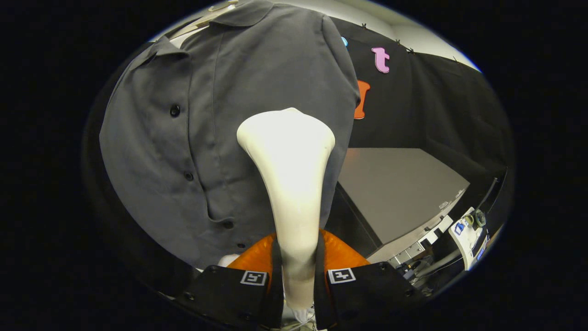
> Less than 20 cm between the lens and the grey table at (395, 184)? Yes or no?
No.
> Less than 30 cm between the lens and the grey short-sleeved button shirt at (183, 138)? Yes or no?
Yes.
> Less than 6 cm between the lens and the cream-white garment steamer at (289, 156)? Yes or no?
No.
> Less than 40 cm between the lens and the surface at (255, 168)? Yes or no?
Yes.
> Less than 60 cm between the lens and the surface at (354, 174)? Yes or no?
Yes.
> Less than 15 cm between the lens and the surface at (192, 264)? Yes or no?
No.
> How far does the camera sit from the surface at (285, 235)? Round it.
11 cm.
> What depth does the camera see the surface at (340, 142) at? Round it.
20 cm.
